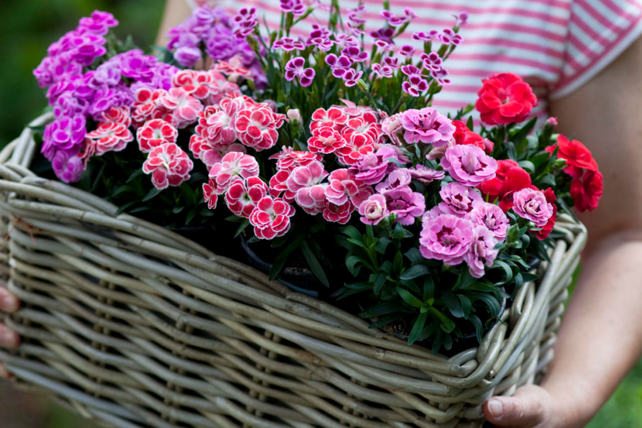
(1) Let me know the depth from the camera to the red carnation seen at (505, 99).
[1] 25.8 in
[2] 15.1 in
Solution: 1
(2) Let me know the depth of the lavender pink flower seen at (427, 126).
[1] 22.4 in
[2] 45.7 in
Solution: 1
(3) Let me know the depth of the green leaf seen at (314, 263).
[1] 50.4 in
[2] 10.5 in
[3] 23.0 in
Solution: 3
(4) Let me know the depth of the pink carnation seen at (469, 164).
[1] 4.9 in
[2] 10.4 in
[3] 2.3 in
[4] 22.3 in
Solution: 4
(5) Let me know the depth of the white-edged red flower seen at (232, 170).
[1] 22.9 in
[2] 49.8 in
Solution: 1
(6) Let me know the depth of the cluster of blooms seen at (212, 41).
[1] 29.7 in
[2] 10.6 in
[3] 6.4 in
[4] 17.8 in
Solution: 1
